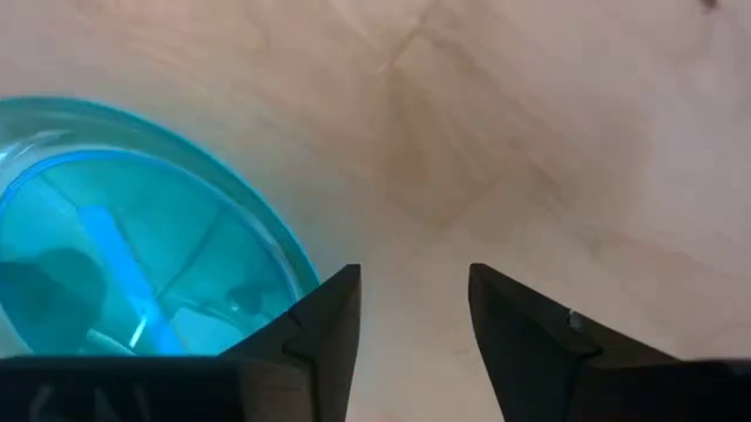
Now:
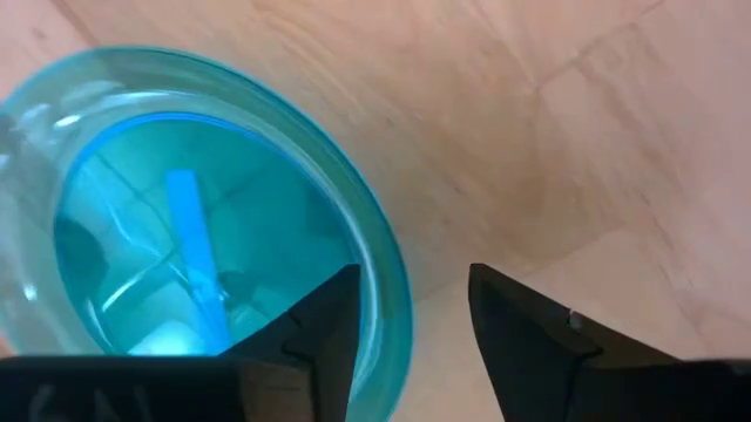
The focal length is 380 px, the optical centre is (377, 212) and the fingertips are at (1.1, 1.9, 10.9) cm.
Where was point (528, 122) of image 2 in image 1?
[391, 96]
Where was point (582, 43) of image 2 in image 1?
[420, 9]
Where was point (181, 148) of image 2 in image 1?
[86, 185]
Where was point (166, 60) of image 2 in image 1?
[44, 103]
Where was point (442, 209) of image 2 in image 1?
[335, 194]
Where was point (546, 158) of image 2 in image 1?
[417, 127]
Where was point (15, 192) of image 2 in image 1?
out of view
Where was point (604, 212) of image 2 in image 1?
[485, 167]
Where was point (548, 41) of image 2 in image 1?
[389, 13]
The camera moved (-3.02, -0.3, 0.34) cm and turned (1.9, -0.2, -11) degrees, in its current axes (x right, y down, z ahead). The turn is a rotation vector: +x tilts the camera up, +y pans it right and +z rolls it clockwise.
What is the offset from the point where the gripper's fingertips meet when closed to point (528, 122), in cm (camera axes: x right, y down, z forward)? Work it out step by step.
Match in image 1: (391, 96)
Lens distortion: small
Corrected for the turn = (391, 96) rotated by (-1.9, 0.2, 11) degrees = (413, 114)
Shift in x = 413 - 528 = -115 px
Pixels from centre = 413 - 377 = 36 px
Depth = (focal length * move right - pixels from centre * move ahead) / shift = (380 * (-3.02) - 36 * 0.34) / (-115) = (-1147.6 - 12.24) / (-115) = -1159.84 / (-115) = 10.1 cm
Right of the camera = (x - centre x) * depth / focal length = (528 - 377) * 10.1 / 380 = 4.0 cm
Down from the camera = (y - centre y) * depth / focal length = (122 - 212) * 10.1 / 380 = -2.4 cm
Offset = (right, down, depth) - fingertips = (4.0, -2.4, 10.1) - (1.1, 1.9, 10.9) = (2.9, -4.3, -0.8) cm
Between the fingers? no
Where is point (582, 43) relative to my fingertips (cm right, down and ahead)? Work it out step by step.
Match in image 1: (420, 9)
Lens distortion: small
Corrected for the turn = (420, 9) rotated by (-1.9, 0.2, 11) degrees = (457, 37)
Shift in x = 457 - 582 = -125 px
Pixels from centre = 457 - 377 = 80 px
Depth = (focal length * move right - pixels from centre * move ahead) / shift = (380 * (-3.02) - 80 * 0.34) / (-125) = (-1147.6 - 27.2) / (-125) = -1174.8 / (-125) = 9.4 cm
Right of the camera = (x - centre x) * depth / focal length = (582 - 377) * 9.4 / 380 = 5.1 cm
Down from the camera = (y - centre y) * depth / focal length = (43 - 212) * 9.4 / 380 = -4.2 cm
Offset = (right, down, depth) - fingertips = (5.1, -4.2, 9.4) - (1.1, 1.9, 10.9) = (4.0, -6.1, -1.5) cm
Between the fingers? no
